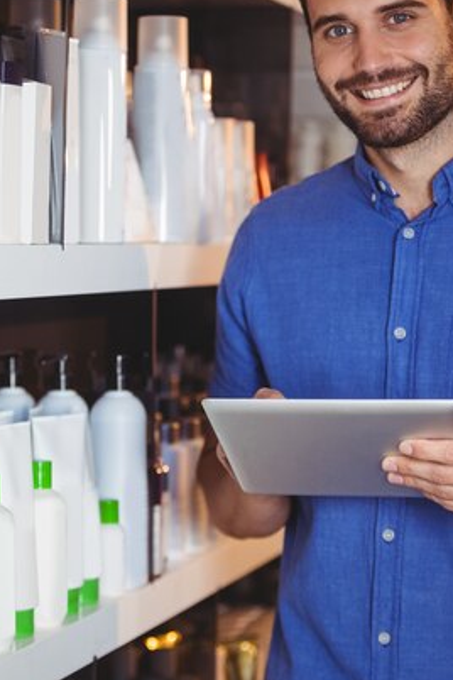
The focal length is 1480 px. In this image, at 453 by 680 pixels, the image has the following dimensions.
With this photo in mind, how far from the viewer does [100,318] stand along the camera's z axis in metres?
2.72

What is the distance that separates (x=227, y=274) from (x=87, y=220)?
0.70 feet

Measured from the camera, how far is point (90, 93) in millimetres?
1990

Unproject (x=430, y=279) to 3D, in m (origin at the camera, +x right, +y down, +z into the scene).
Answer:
(0.26, -0.08, 1.85)

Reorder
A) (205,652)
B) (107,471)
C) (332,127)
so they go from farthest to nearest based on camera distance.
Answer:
(332,127), (205,652), (107,471)

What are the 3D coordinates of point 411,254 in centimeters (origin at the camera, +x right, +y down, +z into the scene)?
(23, -11, 186)

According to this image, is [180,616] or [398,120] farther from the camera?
[180,616]

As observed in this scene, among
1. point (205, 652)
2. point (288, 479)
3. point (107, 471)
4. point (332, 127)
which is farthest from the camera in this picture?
point (332, 127)

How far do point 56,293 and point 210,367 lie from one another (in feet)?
3.29

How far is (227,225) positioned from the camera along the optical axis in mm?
2518

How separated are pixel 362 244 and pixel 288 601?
0.48m

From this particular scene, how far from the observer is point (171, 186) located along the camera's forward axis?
89.6 inches

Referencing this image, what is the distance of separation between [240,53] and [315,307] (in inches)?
41.0

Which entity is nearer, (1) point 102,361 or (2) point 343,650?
(2) point 343,650

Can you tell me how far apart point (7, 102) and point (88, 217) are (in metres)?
0.31

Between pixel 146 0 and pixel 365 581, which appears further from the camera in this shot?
pixel 146 0

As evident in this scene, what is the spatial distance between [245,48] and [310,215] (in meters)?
0.93

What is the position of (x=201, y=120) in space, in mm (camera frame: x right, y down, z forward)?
(-40, -355, 2399)

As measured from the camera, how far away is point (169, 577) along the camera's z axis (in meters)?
2.26

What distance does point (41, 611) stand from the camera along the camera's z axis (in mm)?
1871

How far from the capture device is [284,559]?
6.67 feet

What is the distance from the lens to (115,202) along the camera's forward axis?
6.68ft

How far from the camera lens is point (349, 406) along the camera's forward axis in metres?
1.54
